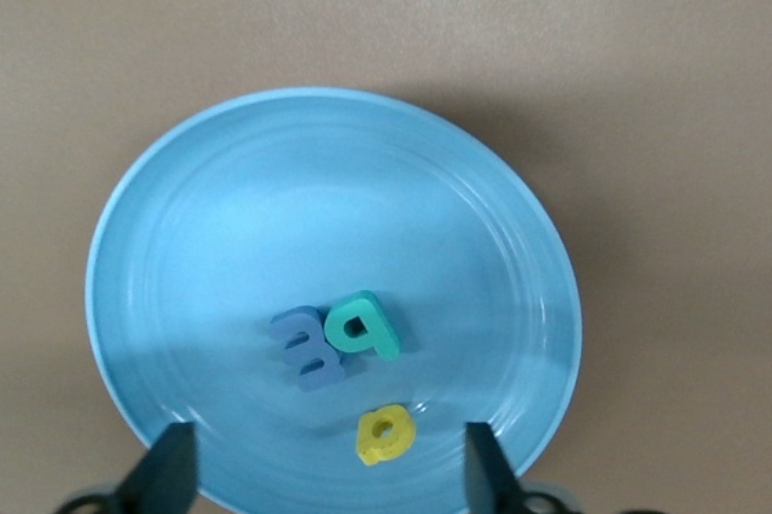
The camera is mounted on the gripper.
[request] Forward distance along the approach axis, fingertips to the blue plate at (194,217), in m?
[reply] 0.060 m
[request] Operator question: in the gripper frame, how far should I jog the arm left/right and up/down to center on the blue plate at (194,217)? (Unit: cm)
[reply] 5.9 cm left, 6.6 cm up
